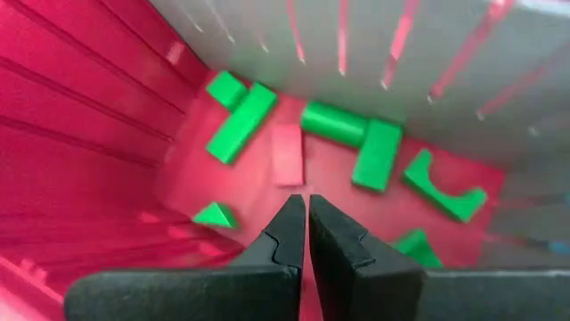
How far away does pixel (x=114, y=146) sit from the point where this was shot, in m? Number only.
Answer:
0.264
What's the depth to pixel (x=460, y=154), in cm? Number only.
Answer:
27.5
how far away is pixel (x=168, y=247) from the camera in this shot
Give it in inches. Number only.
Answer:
9.0
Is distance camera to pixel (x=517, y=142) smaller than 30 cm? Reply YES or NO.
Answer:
YES.
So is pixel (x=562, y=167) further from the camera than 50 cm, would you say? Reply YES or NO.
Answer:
NO.
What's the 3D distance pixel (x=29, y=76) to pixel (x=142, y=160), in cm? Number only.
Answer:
13.0
